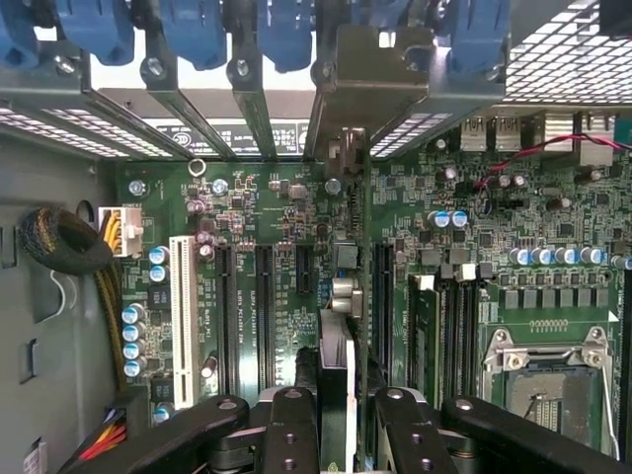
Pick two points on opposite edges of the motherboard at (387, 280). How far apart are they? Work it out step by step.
Real size ≈ 27.4 cm
Endpoints: (122, 261), (623, 297)
Apparent size = √((623 − 122)² + (297 − 261)²) = 502 px
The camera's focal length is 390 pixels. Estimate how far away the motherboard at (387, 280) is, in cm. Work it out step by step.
Distance from the camera = focal length × real size / apparent size = 390 × 27.4 / 502 = 21.3 cm
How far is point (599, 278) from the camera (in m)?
0.214
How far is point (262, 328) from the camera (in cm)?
20.4
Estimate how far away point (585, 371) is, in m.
0.215
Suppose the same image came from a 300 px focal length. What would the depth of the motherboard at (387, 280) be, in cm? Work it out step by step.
Distance from the camera = focal length × real size / apparent size = 300 × 27.4 / 502 = 16.4 cm
